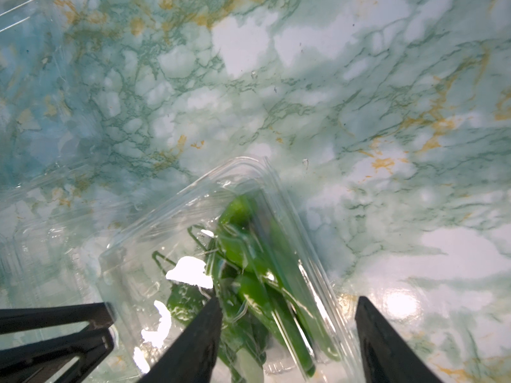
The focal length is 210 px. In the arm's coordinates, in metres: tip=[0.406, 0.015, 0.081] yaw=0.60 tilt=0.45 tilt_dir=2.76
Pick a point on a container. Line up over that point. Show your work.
Container: at (291, 347)
Going straight down, the gripper lands at: (305, 251)
Gap right in the image ≈ -0.006 m
Gap up in the image ≈ -0.054 m
Image right, in the arm's axes = (cos(yaw), sin(yaw)) = (cos(0.60), sin(0.60)) = (0.825, 0.565)
Image up, in the arm's axes = (-sin(yaw), cos(yaw)) = (-0.565, 0.825)
Move = gap right × image right + gap up × image up = -0.006 × (0.825, 0.565) + (-0.054) × (-0.565, 0.825) = (0.026, -0.048) m
Target = tip + move = (0.406, 0.015) + (0.026, -0.048) = (0.432, -0.033) m
Distance to move = √(0.026² + (-0.048)²) = 0.055 m
Already lined up (within 0.02 m)? 0.055 ≥ 0.02, so no
